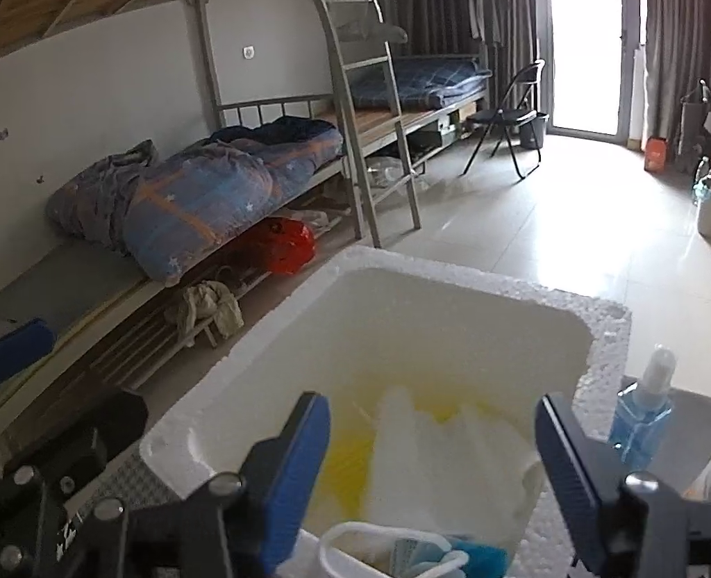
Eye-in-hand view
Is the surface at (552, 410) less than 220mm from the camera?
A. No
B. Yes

B

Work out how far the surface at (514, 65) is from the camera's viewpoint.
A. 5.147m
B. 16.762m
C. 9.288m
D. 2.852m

D

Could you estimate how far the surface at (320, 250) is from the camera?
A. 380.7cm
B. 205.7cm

B

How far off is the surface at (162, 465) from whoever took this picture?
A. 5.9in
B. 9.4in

A

